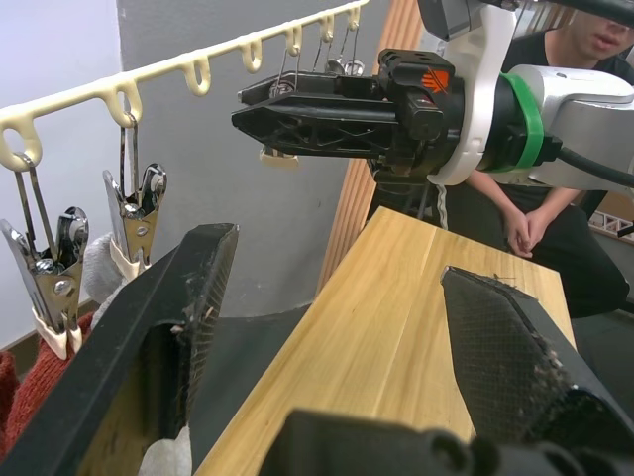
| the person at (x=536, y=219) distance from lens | 0.94 m |
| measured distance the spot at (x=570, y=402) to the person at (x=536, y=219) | 1.01 m |
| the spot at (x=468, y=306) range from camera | 0.09 m |
